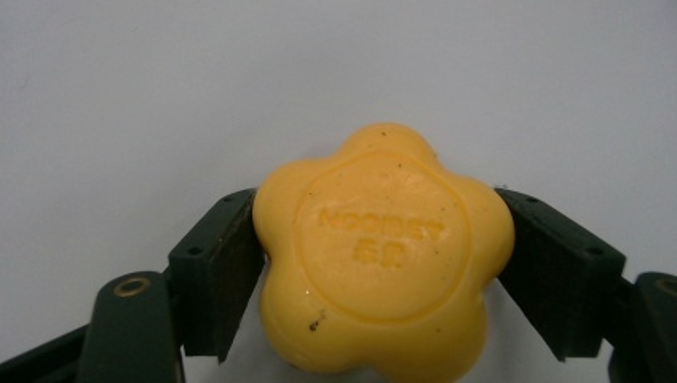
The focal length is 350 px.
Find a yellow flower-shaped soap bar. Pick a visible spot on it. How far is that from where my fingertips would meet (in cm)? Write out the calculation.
Where the fingertips would meet: at (368, 214), depth ≈ 11.4 cm
Yellow flower-shaped soap bar: at (384, 230), depth ≈ 6.5 cm
Forward = object depth − fingertip depth = 6.5 − 11.4 = -4.9 cm
Right of the fingertips ≈ -0.1 cm
Down from the fingertips ≈ 0.0 cm
Straight-line distance = √(forward² + right² + down²) = √((-4.9)² + (-0.1)² + 0.0²) = 4.9 cm
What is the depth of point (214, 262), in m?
0.07
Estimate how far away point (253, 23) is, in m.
0.15
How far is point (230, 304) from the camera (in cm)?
7.4
